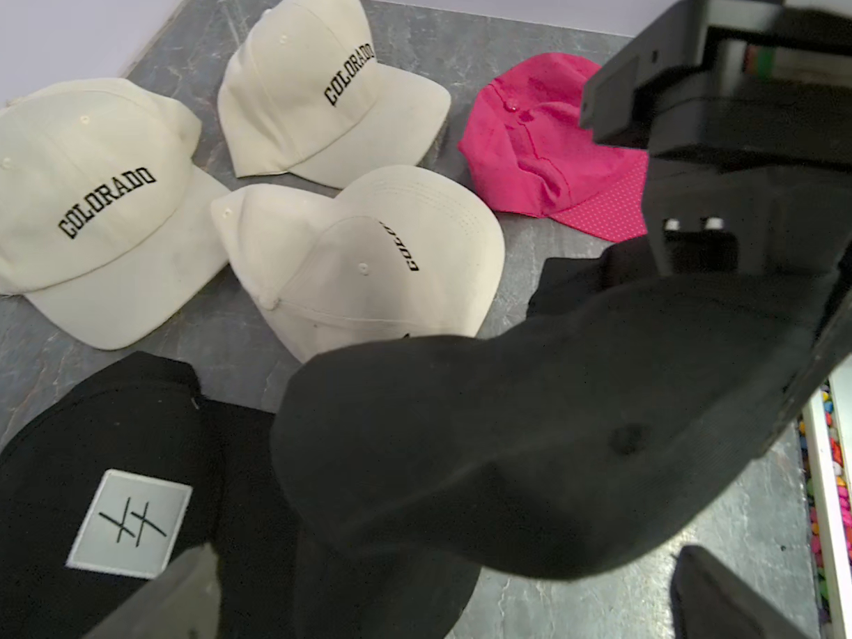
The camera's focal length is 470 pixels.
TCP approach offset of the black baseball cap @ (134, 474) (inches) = 5.9
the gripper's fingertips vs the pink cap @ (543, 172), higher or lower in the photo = lower
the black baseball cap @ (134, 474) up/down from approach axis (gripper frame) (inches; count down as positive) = 4.9
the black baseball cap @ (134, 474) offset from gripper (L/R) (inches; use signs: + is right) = -7.2
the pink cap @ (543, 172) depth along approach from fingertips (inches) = 14.7
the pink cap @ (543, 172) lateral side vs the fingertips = right
